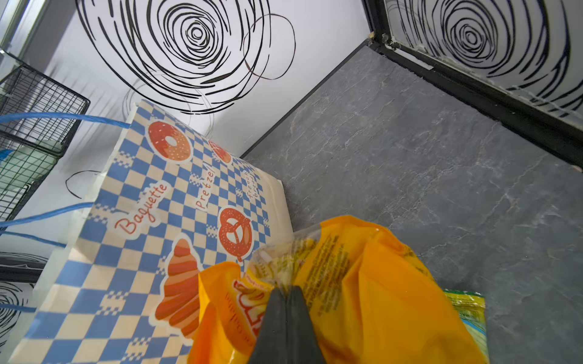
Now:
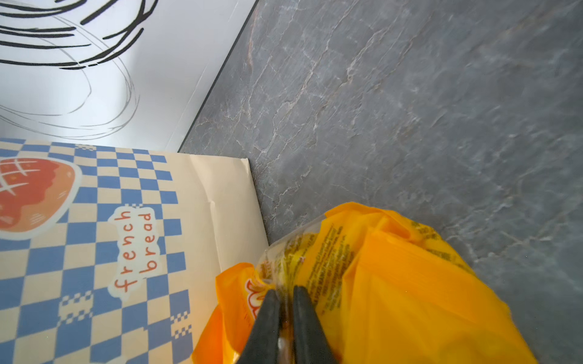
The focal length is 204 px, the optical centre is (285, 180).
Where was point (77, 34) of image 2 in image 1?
[200, 98]
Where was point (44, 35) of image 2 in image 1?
[184, 95]
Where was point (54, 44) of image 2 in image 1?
[186, 100]
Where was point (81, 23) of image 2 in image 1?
[205, 94]
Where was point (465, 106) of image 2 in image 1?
[390, 162]
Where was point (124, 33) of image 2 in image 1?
[223, 103]
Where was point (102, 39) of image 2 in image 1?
[211, 103]
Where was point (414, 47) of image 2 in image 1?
[373, 138]
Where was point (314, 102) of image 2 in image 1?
[327, 155]
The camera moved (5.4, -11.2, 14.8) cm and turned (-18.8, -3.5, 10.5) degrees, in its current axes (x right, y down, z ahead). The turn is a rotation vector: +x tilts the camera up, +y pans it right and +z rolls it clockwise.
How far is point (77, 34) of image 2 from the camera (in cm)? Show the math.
In image 1: (200, 98)
Lens distortion: small, but non-square pixels can throw off triangulation
Depth ~ 26.2 cm
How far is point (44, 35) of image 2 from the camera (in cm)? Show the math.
In image 1: (184, 95)
Lens distortion: small, but non-square pixels can throw off triangulation
Depth ~ 25.2 cm
